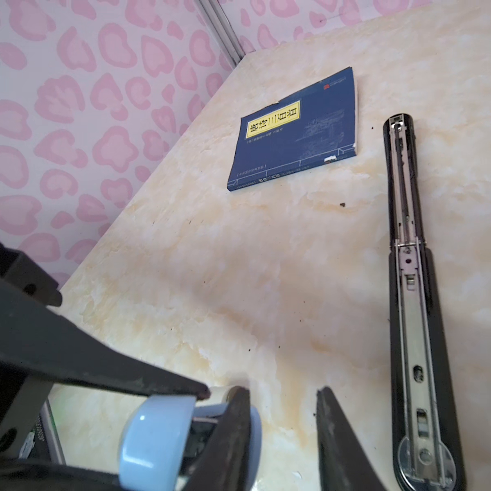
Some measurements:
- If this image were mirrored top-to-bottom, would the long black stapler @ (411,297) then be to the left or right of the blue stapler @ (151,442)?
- right
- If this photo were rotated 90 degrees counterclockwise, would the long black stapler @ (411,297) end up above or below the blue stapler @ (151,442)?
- above
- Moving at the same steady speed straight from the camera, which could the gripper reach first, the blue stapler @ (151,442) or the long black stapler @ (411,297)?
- the blue stapler
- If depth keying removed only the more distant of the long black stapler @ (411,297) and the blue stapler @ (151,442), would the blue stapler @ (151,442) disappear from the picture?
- no
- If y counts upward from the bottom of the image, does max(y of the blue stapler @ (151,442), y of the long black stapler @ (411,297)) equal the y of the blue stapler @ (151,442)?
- no
